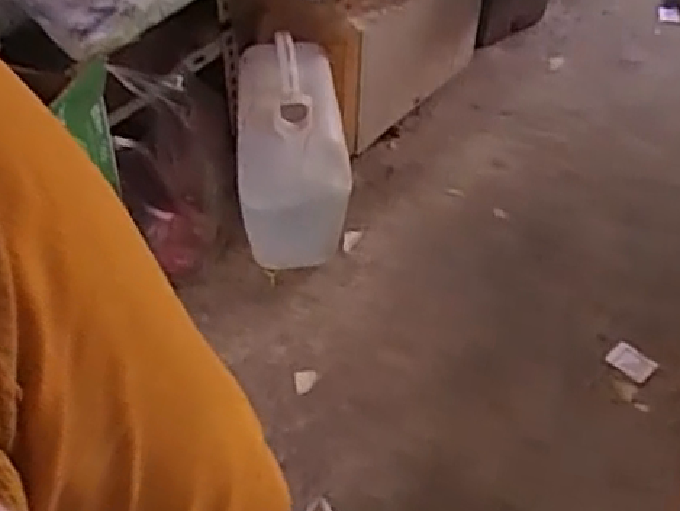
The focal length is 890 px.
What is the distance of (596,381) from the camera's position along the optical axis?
43.85 inches

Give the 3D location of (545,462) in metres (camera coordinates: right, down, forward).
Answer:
(0.236, 0.236, 1.022)

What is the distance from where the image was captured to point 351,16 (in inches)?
43.61

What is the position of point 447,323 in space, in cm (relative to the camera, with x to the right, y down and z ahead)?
(13.7, 8.6, 114.3)

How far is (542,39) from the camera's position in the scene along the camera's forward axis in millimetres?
1484

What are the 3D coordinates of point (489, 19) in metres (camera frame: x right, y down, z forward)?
(0.237, -0.374, 1.417)

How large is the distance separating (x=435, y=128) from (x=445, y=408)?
0.482 metres

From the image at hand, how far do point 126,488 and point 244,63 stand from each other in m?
0.885

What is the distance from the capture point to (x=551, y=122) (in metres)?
1.395

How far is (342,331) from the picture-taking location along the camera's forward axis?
1.129 meters

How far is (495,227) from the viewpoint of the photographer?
124.9 centimetres

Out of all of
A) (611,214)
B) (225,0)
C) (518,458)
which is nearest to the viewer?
(518,458)

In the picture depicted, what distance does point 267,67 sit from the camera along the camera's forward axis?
1043mm

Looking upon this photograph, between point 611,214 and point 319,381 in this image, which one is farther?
point 611,214

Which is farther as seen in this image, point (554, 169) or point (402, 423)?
point (554, 169)

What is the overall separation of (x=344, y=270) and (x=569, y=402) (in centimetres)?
33.9

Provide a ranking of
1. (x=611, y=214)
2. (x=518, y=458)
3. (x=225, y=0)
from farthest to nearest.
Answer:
(x=611, y=214) → (x=225, y=0) → (x=518, y=458)

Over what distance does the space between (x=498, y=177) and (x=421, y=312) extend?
266mm

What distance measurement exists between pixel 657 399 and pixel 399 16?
612mm

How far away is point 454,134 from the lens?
136.4 centimetres

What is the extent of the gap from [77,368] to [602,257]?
1.087 m

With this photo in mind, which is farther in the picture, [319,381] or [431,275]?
[431,275]

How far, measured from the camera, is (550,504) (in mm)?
997
